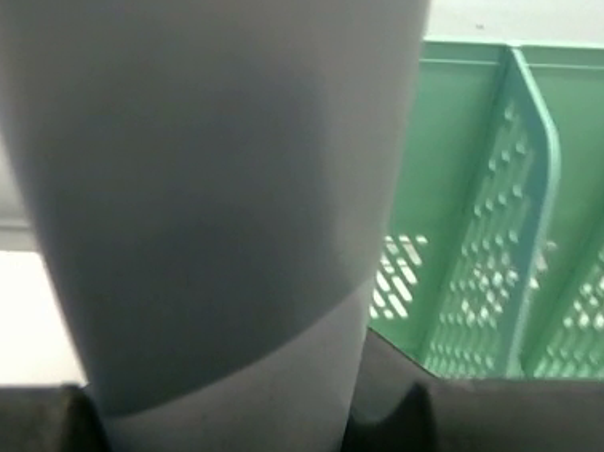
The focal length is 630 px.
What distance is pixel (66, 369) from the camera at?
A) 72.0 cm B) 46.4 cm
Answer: B
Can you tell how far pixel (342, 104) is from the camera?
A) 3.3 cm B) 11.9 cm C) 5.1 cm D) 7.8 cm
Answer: C
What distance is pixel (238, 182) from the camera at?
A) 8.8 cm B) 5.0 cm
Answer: B
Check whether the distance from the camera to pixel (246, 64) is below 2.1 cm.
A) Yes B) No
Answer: B
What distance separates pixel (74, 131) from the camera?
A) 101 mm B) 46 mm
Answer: B
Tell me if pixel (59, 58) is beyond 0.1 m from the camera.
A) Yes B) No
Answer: B
